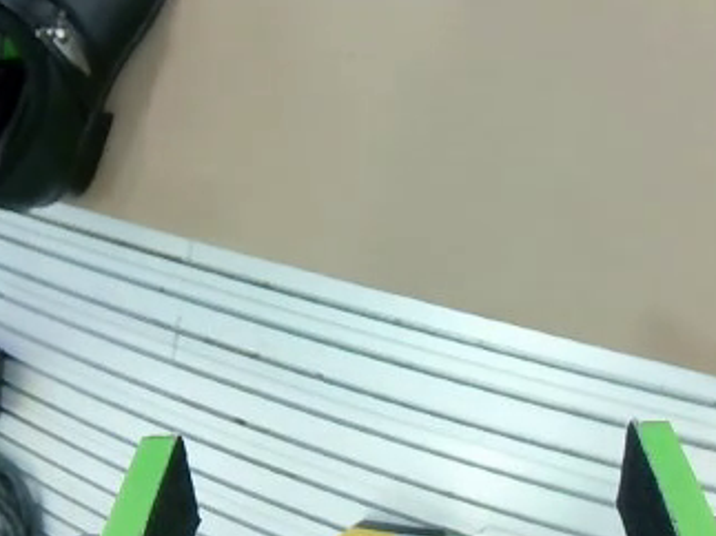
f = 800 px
1. Can you tell how far point (424, 178) is from the camera, in mm? No need to be exact.
The camera is 446 mm from point (424, 178).
2. How far are point (455, 344) and point (91, 118) from each other, in mm? No need to be exact.
Around 303 mm.
3. How far away does point (455, 344) sit from the point where this was shot, in mm? No need to be exact.
I'd say 592 mm.
4. Depth to point (91, 118), please. Measure in mm. No need to be exact.
The depth is 497 mm.
